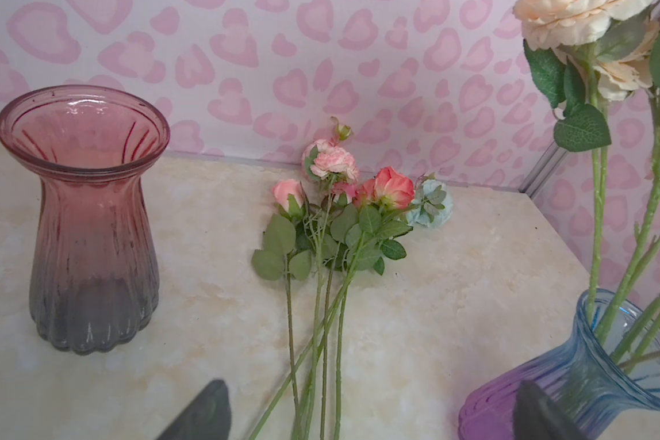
(1) Pulling the vase at (85, 137) toward the side edge of the photo it's farthest from: left or right?
Solution: right
(2) Suppose the image is mirrored across its horizontal midline. Is the vase at (85, 137) then right or left of centre?
Solution: left
